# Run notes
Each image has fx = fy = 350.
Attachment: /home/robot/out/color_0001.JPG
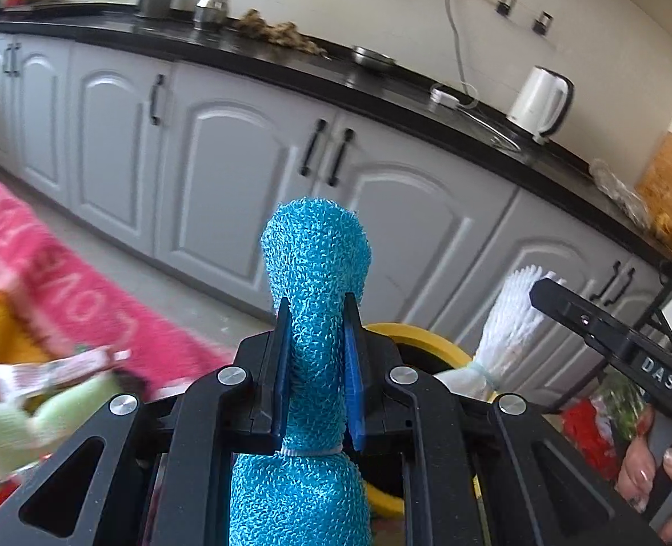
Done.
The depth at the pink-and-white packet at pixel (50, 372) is 18.9 cm.
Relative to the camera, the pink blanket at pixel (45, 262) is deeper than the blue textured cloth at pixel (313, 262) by 17.5 cm.
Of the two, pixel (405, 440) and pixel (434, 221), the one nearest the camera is pixel (405, 440).
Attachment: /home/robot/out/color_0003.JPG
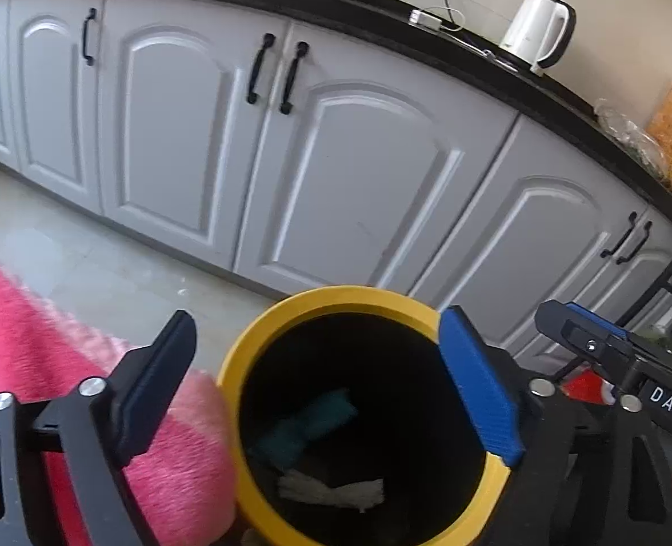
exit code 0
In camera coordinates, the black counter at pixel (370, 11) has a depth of 39.3 cm.
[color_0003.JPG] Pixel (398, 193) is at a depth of 61.5 cm.
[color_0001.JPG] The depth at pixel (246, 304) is 101.5 cm.
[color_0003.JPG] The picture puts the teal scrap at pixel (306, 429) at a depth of 44.2 cm.
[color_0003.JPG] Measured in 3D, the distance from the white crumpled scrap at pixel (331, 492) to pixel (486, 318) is 57.0 cm.
